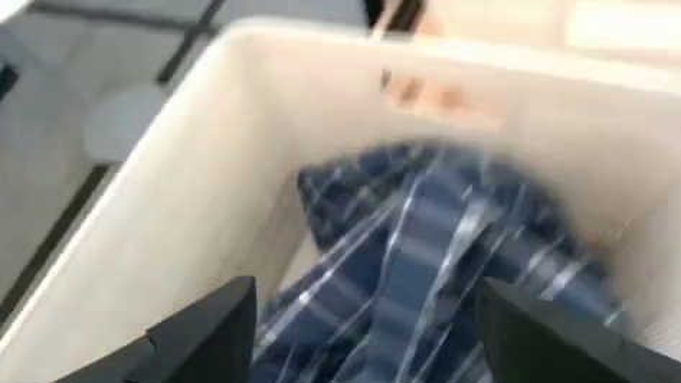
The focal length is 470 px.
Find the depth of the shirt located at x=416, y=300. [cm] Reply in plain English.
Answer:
Measured from the camera, the shirt located at x=416, y=300 is 25.0 cm away.
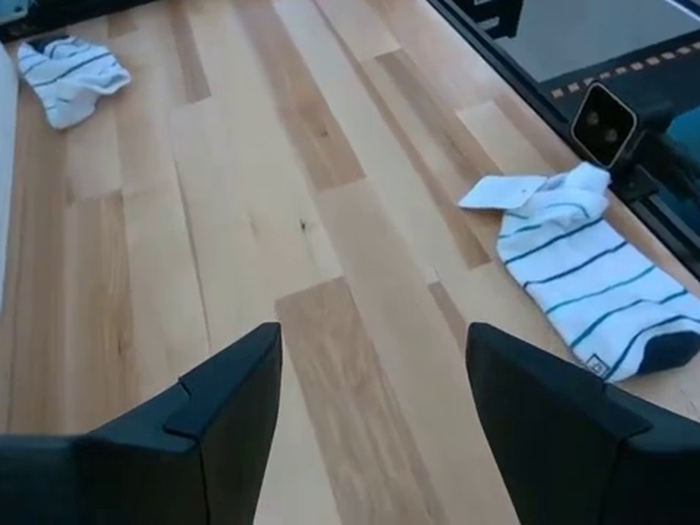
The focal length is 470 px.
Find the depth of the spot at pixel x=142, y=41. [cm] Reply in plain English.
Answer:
Measured from the camera, the spot at pixel x=142, y=41 is 46.7 cm away.
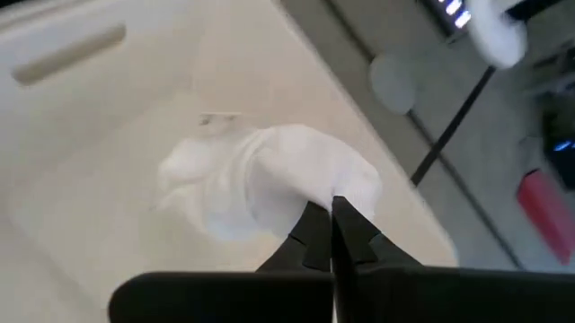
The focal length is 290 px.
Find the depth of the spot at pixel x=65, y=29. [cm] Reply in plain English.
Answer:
Measured from the camera, the spot at pixel x=65, y=29 is 18.7 cm away.
